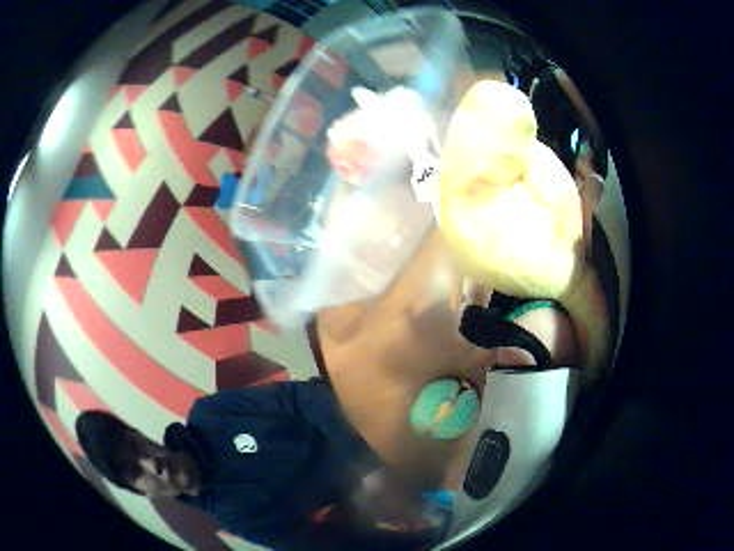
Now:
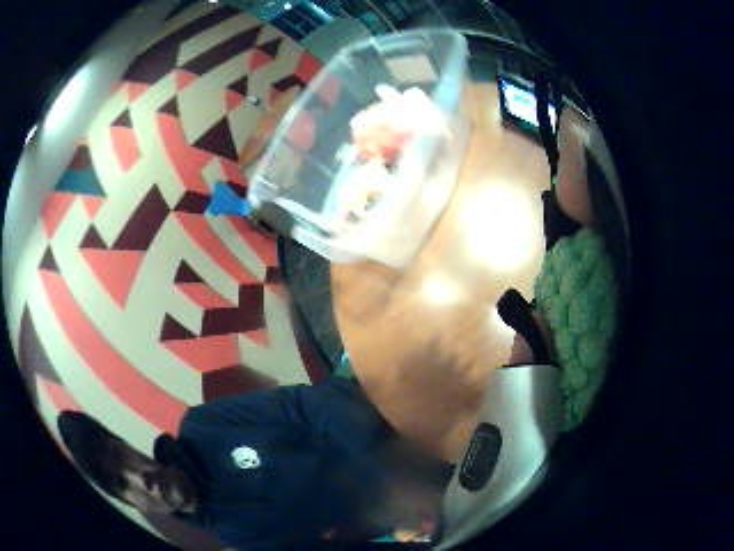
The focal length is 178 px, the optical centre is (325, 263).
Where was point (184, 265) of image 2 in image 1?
[197, 258]
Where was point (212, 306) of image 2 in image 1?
[225, 297]
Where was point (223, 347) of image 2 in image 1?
[235, 336]
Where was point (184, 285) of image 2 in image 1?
[198, 278]
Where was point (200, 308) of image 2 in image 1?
[214, 300]
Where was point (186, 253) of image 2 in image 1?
[199, 247]
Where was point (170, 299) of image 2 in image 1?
[185, 292]
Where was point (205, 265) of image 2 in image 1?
[217, 257]
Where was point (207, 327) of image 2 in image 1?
[220, 317]
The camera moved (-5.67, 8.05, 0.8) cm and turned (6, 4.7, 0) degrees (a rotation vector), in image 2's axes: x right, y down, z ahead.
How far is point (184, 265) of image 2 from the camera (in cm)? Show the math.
In image 1: (197, 258)
Lens distortion: too large to triangulate
Estimated depth ≈ 124.2 cm
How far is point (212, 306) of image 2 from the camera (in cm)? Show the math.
In image 1: (225, 297)
Lens distortion: too large to triangulate
Estimated depth ≈ 123.2 cm
